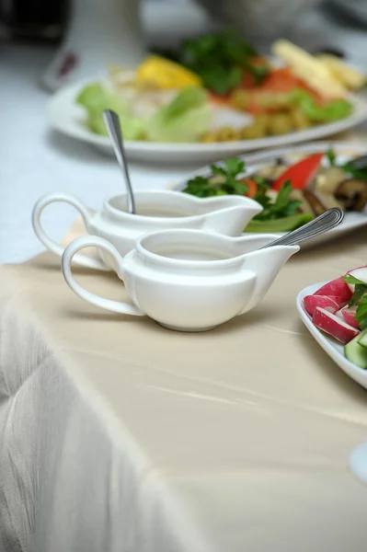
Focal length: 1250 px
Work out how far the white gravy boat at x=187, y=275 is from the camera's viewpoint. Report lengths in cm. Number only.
79.7

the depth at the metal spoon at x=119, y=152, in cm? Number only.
96.4

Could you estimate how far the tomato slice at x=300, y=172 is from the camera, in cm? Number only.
107.7

